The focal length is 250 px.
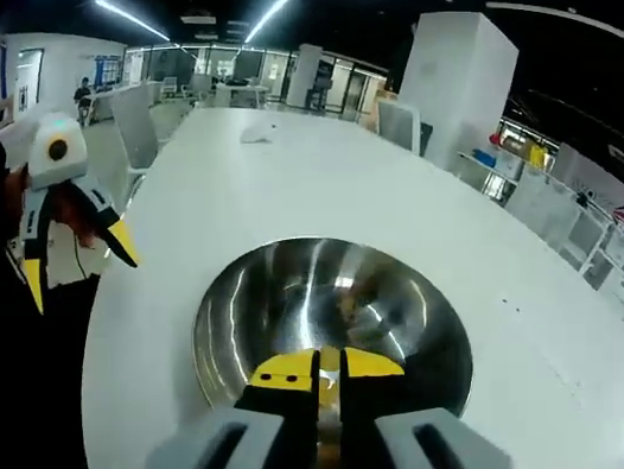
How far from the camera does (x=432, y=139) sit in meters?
2.549

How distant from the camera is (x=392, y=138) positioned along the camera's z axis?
1409 millimetres

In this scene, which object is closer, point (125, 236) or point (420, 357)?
point (420, 357)

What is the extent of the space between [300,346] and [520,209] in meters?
1.726

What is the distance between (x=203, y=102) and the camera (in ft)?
16.710

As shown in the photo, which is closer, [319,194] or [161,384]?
[161,384]

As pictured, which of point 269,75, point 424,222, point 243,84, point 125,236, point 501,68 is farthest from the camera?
point 269,75

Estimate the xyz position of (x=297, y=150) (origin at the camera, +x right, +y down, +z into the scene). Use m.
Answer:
(-0.052, -0.278, 0.796)

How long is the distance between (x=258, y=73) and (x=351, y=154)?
626.5 cm

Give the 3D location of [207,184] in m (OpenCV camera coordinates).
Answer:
(-0.219, -0.102, 0.480)

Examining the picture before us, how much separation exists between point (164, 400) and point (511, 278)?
0.593 m

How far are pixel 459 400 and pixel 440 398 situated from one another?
15mm

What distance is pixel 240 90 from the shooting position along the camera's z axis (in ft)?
15.629

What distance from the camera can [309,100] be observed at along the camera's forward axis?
5.912 meters

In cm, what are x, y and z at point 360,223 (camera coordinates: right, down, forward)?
(8.9, -2.0, 45.9)

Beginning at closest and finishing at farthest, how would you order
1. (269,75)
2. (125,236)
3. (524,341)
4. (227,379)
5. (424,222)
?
(227,379) < (125,236) < (524,341) < (424,222) < (269,75)

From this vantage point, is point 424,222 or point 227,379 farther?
point 424,222

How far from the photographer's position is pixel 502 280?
38.0 cm

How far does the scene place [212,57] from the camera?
501.4 cm

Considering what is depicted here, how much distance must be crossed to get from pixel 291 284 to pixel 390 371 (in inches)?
5.66

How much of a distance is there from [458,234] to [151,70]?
7.625 m

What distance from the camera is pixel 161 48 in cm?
431.1

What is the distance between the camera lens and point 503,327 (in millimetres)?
278
